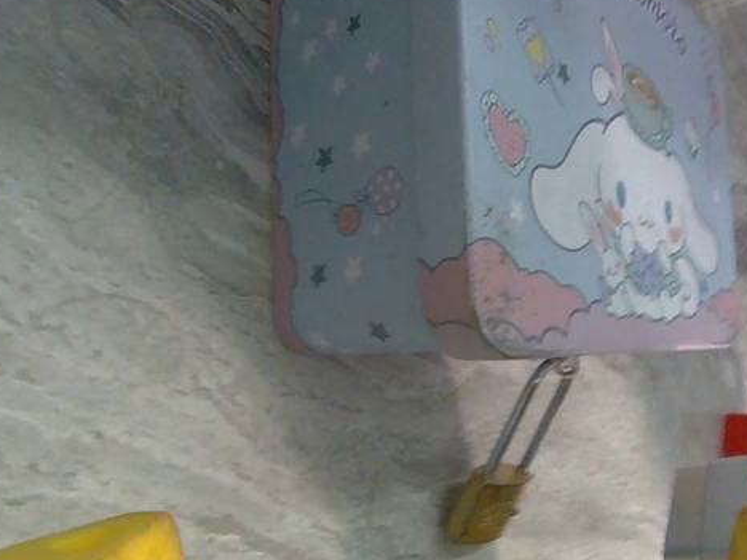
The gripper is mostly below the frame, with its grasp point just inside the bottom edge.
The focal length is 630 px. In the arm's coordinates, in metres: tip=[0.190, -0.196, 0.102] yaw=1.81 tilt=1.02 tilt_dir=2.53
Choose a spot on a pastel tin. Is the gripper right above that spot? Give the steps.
Pastel tin: at (484, 133)
Spot straight below the gripper: (165, 491)
Gap right in the image ≈ 0.027 m
Gap up in the image ≈ 0.078 m
Image right, in the arm's axes = (cos(yaw), sin(yaw)) = (cos(1.81), sin(1.81)) = (-0.237, 0.972)
Image up, in the arm's axes = (-sin(yaw), cos(yaw)) = (-0.972, -0.237)
Move = gap right * image right + gap up * image up = 0.027 * (-0.237, 0.972) + 0.078 * (-0.972, -0.237) = (-0.082, 0.008) m
Target = tip + move = (0.190, -0.196) + (-0.082, 0.008) = (0.108, -0.188) m
Distance to move = sqrt((-0.082)^2 + 0.008^2) = 0.082 m
Lined up (within 0.02 m)? 0.082 >= 0.02, so no
